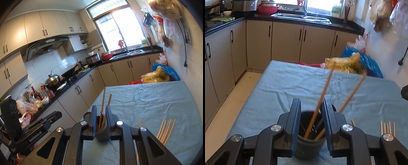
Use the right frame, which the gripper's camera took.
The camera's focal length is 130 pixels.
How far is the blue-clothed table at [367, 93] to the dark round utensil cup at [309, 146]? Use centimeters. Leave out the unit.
41.2
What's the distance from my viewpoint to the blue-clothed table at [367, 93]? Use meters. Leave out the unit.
0.543
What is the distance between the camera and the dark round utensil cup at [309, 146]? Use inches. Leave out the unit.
9.2
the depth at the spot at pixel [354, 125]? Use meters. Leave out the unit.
0.393
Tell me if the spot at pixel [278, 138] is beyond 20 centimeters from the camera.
No
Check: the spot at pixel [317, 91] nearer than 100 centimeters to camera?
Yes
